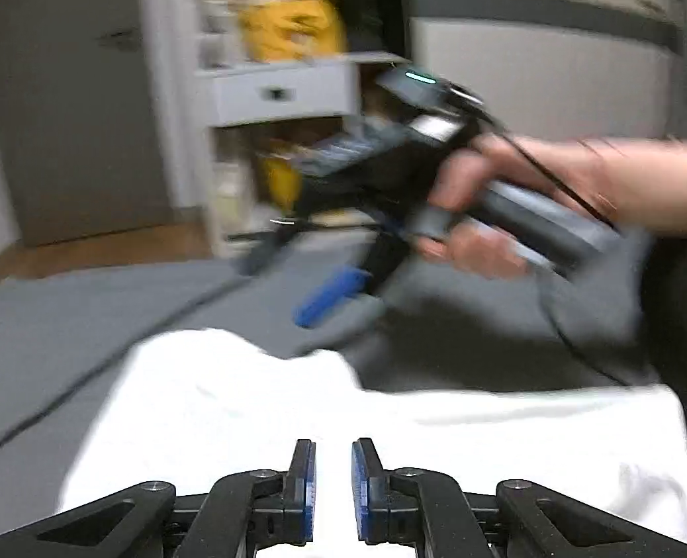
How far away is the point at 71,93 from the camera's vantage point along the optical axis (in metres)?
1.865

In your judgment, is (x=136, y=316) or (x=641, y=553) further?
(x=136, y=316)

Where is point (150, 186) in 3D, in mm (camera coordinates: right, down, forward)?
(-859, -429, 2100)

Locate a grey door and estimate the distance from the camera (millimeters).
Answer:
[63, 58], 1790 millimeters

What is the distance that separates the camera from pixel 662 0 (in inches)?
61.67

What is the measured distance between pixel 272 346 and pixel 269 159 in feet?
4.891

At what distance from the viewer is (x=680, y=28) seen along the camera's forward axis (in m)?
1.610

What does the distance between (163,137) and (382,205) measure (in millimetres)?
1973

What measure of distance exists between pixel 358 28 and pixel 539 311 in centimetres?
143.4

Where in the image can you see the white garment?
(500, 442)

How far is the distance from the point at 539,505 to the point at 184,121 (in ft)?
7.174

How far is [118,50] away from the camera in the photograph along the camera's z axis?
72.08 inches

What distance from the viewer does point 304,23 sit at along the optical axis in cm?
150.9

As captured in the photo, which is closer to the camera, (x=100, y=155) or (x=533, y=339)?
(x=533, y=339)

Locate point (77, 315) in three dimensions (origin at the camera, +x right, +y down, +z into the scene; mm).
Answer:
(-318, 37, 537)

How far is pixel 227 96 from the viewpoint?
1.585m

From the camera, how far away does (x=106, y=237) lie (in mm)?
2167

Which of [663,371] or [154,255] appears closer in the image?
[663,371]

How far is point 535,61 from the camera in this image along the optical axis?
163.2 centimetres
